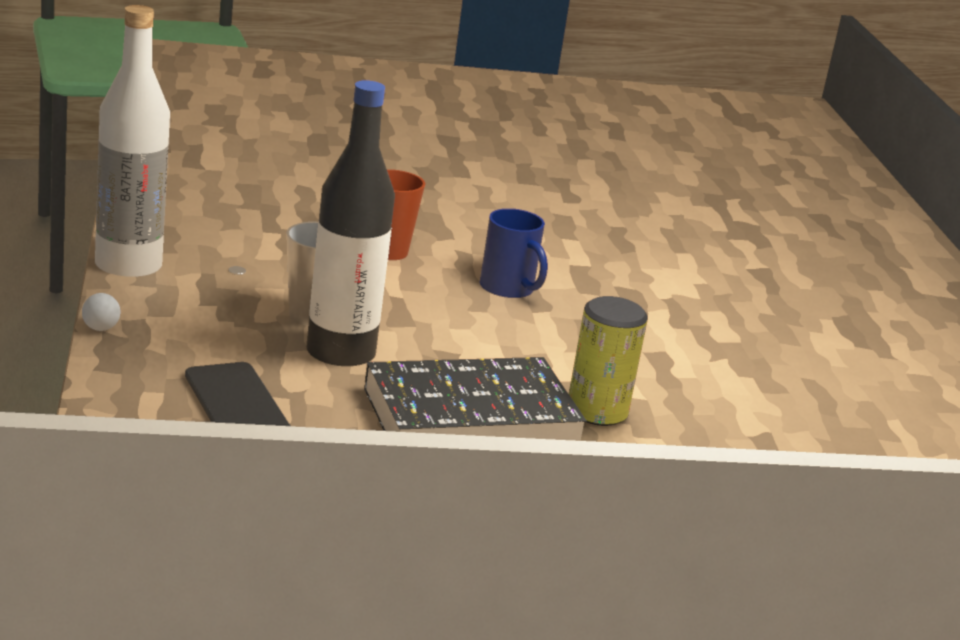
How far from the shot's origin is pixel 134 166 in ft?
5.957

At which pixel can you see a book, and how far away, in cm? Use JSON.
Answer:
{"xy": [473, 398], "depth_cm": 166.6}

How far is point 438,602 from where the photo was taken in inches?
51.18

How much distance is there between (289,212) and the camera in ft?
6.871

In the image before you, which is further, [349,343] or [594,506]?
[349,343]

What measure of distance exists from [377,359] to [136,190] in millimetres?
331

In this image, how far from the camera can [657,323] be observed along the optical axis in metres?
1.951

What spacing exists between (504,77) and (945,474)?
151.3 centimetres

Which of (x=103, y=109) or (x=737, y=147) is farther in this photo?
(x=737, y=147)

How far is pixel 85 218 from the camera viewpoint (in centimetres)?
374.5

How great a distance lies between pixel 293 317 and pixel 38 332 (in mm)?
1565

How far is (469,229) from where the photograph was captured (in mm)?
2123

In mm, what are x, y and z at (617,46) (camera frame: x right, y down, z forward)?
(359, -713, 4314)

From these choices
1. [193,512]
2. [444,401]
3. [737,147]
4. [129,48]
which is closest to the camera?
[193,512]

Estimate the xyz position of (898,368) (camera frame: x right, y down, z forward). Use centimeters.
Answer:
(48.8, 5.7, 193.0)

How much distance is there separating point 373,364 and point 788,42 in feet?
9.897

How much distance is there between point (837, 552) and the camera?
1.327 meters

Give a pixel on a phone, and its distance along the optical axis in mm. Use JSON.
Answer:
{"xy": [234, 394], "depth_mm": 1658}

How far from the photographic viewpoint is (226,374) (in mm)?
1691
